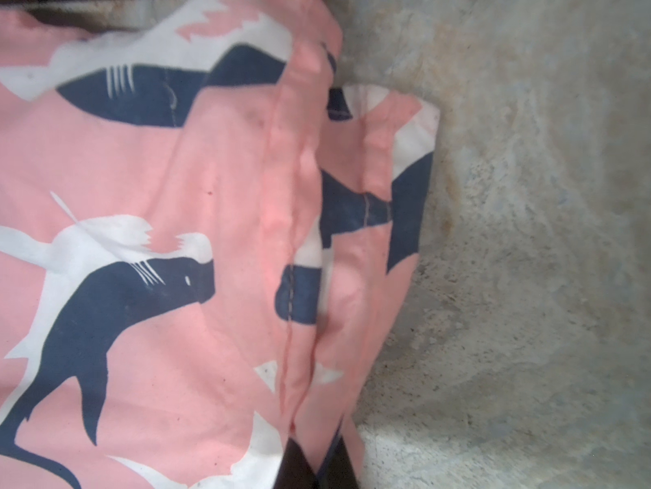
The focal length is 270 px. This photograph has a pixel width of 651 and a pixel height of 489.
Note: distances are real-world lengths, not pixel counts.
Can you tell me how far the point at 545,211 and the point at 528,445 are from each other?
3.33 inches

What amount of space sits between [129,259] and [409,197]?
4.36 inches

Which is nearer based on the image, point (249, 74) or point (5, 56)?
point (249, 74)

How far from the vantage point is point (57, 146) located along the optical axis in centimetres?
9.2

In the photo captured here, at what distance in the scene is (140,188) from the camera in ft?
0.30

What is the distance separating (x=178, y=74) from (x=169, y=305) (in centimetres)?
7.8

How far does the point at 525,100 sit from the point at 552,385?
0.327 ft

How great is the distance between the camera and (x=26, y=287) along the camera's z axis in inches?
4.65

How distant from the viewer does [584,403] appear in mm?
105

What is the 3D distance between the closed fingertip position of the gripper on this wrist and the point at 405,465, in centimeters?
5.7

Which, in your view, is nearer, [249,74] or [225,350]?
[249,74]

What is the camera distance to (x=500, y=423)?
0.358 ft

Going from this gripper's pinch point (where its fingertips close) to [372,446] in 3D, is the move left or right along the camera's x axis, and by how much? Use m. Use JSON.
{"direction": "right", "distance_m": 0.027}

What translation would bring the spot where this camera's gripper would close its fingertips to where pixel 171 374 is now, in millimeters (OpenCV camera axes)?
(-59, -4, 20)

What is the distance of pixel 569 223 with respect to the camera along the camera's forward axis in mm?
106

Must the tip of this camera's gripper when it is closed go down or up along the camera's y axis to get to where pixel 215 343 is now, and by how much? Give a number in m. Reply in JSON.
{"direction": "up", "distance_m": 0.019}

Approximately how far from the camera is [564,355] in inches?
4.18

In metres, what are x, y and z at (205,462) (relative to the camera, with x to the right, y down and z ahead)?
(-0.052, 0.089, 0.111)

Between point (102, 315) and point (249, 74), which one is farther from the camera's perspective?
point (102, 315)

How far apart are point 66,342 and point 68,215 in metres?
0.06

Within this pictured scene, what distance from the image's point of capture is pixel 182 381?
11.0 centimetres

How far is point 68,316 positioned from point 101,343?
0.067 feet

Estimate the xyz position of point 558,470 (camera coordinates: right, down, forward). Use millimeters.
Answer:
(90, 82, 107)

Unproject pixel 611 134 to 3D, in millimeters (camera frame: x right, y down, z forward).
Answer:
(99, -35, 104)

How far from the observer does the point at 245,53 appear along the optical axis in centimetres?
7.8
